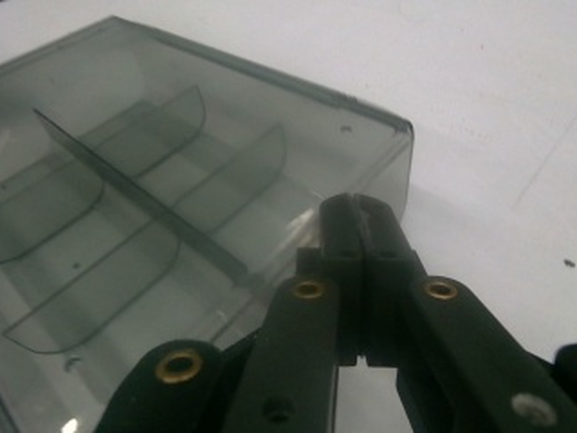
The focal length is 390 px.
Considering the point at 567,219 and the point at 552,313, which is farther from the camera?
the point at 567,219

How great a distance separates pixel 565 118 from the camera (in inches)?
7.04

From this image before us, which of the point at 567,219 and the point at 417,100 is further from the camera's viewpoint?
the point at 417,100

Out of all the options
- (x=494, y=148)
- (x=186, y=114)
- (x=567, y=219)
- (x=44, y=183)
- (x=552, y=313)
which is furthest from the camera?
(x=186, y=114)

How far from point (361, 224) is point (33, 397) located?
4.61 inches

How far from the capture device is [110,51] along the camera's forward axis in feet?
0.711

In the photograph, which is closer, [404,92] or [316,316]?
[316,316]

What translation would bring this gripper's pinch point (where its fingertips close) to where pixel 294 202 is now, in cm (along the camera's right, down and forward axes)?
(-1.5, -1.2, 5.7)

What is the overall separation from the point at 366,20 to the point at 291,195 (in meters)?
0.178

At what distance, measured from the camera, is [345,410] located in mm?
111

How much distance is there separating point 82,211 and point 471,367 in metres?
0.178

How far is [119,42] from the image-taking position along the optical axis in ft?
0.708

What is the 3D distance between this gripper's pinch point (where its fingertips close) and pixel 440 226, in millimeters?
56

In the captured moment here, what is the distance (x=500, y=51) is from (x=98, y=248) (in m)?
0.243

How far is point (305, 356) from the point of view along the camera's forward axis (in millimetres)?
56

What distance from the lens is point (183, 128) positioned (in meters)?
0.218

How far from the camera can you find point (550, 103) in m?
0.188

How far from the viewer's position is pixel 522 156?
0.546 feet

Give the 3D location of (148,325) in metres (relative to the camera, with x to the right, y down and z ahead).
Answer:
(-0.048, 0.038, 0.140)

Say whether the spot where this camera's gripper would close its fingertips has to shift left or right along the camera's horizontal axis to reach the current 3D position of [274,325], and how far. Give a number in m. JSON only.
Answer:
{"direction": "left", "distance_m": 0.020}

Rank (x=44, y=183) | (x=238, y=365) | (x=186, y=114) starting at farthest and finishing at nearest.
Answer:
(x=186, y=114), (x=44, y=183), (x=238, y=365)

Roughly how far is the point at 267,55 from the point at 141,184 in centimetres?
12.9

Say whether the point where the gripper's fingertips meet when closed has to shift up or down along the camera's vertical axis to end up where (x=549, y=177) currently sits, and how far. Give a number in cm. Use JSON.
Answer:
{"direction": "up", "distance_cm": 2.3}

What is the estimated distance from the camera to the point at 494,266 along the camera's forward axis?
0.438 ft

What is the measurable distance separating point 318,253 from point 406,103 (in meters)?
0.149

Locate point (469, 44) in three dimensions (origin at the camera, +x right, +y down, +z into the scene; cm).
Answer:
(11.4, -10.8, 23.7)

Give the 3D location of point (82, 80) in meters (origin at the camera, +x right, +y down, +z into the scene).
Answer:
(-0.109, -0.072, 0.216)
